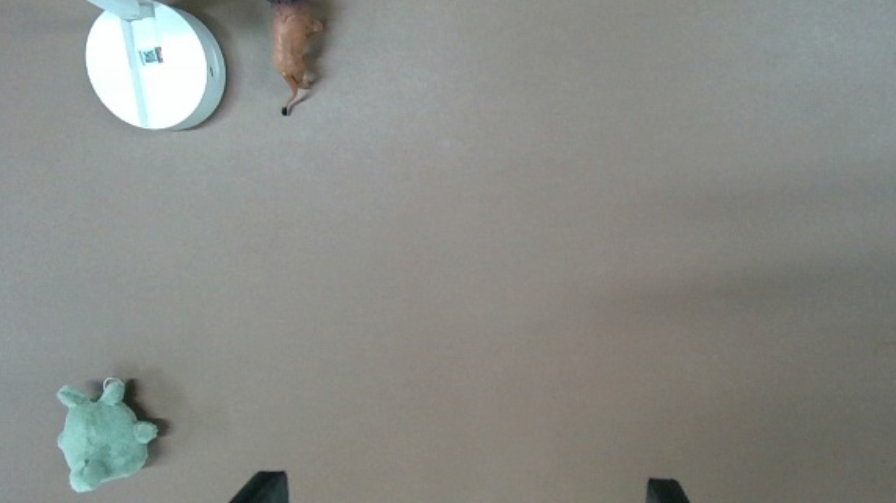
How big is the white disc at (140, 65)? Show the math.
Real size ≈ 12.4 cm
Edge pixels: (86, 65), (224, 65)
Size in the image = 224 − 86 = 138 px
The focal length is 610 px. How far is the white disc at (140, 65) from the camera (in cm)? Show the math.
Depth = focal length × real size / size in the image = 610 × 12.4 / 138 = 54.8 cm
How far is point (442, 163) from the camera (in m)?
0.610
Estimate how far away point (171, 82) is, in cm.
57.5
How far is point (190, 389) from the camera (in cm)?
68.2
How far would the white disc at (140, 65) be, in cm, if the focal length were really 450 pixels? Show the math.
Depth = focal length × real size / size in the image = 450 × 12.4 / 138 = 40.4 cm
